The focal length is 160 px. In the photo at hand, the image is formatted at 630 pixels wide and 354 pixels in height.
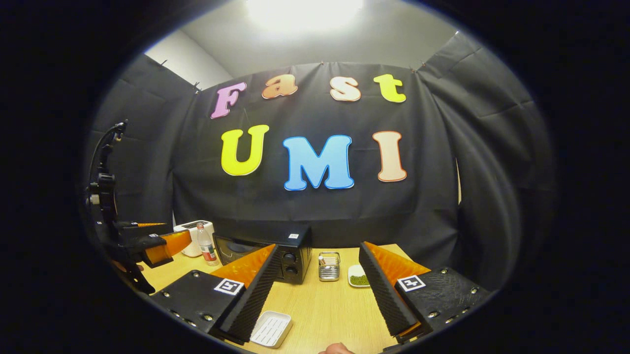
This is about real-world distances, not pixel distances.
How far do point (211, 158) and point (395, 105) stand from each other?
1158mm

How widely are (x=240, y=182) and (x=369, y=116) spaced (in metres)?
0.796

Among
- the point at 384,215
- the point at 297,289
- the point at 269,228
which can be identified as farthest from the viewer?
the point at 384,215

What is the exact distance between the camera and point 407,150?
0.699 m

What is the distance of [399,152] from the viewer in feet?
2.314

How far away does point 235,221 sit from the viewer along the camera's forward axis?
78.4 centimetres

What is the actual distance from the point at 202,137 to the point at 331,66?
3.422 feet

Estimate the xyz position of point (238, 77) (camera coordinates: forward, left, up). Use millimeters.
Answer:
(870, 616, 914)

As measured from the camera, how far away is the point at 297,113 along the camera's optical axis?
0.778 m

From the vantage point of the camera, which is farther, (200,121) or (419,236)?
(200,121)

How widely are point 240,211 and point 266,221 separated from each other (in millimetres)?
169

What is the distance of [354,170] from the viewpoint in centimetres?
72.7

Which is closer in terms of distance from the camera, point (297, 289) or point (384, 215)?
point (297, 289)

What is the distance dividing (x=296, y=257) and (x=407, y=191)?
60.7 centimetres

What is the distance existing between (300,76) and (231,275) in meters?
1.109

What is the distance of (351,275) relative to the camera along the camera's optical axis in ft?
1.440

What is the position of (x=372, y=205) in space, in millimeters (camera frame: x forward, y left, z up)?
(705, -263, -135)

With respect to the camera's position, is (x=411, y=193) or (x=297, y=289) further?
(x=411, y=193)

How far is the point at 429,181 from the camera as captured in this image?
0.651m

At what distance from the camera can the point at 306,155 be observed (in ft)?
2.463

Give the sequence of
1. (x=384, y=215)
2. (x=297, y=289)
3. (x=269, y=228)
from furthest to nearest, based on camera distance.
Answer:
(x=384, y=215)
(x=269, y=228)
(x=297, y=289)

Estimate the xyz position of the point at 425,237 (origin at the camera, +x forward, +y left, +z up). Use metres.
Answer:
(0.630, -0.565, -0.338)

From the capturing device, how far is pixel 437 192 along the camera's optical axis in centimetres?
63.2
